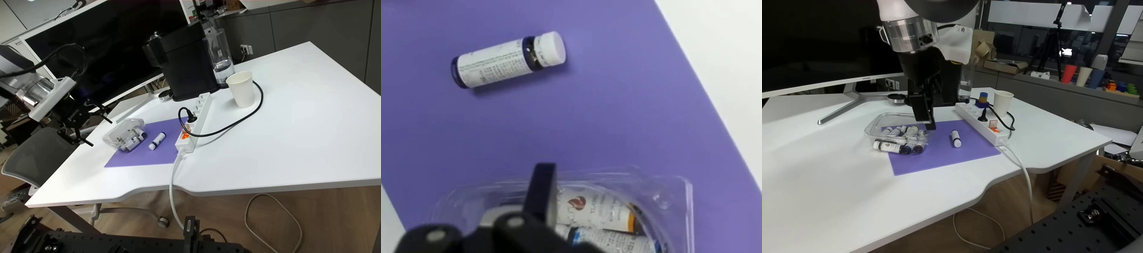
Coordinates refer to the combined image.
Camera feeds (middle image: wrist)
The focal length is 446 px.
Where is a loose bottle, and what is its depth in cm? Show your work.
Pixel: (507, 59)
Endpoints: (452, 76), (564, 45)
Size in pixels = sqrt((564 - 452)^2 + (76 - 45)^2) = 116 px
Real size ≈ 8.1 cm
Depth = focal length * real size / size in pixels = 446 * 8.1 / 116 = 31.1 cm
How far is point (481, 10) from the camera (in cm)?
32.5
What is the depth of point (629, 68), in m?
0.300
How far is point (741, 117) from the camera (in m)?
0.284
